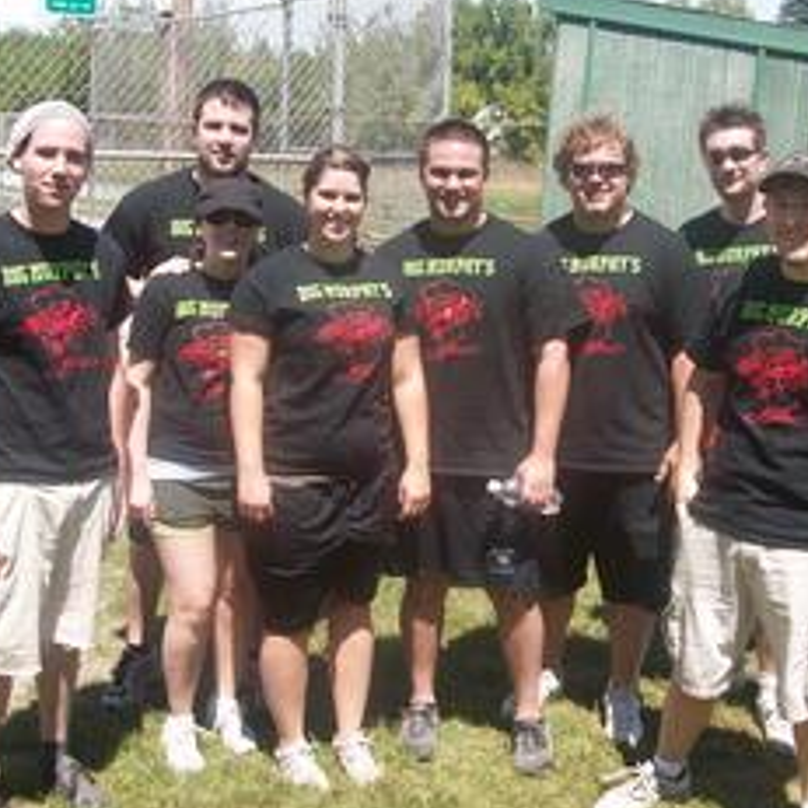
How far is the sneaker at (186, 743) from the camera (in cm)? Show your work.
Opposite edges: (176, 715), (187, 773)
Actual size across the line of sight: about 16.6 cm
Apparent size = sqrt((187 - 176)^2 + (773 - 715)^2) = 59 px
Focal length: about 1340 px
Depth = focal length * actual size / apparent size = 1340 * 16.6 / 59 = 377.0 cm
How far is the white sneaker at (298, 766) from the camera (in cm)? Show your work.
Opposite edges: (296, 741), (320, 791)
Actual size across the line of sight: about 14.8 cm
Apparent size = sqrt((320 - 296)^2 + (791 - 741)^2) = 55 px
Depth = focal length * actual size / apparent size = 1340 * 14.8 / 55 = 360.6 cm
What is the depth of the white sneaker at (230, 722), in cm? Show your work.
Opposite edges: (217, 696), (242, 755)
Actual size across the line of sight: about 18.3 cm
Apparent size = sqrt((242 - 217)^2 + (755 - 696)^2) = 64 px
Depth = focal length * actual size / apparent size = 1340 * 18.3 / 64 = 383.2 cm
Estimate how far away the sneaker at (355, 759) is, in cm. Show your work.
Opposite edges: (347, 736), (368, 785)
Actual size across the line of sight: about 14.6 cm
Apparent size = sqrt((368 - 347)^2 + (785 - 736)^2) = 53 px
Depth = focal length * actual size / apparent size = 1340 * 14.6 / 53 = 369.1 cm
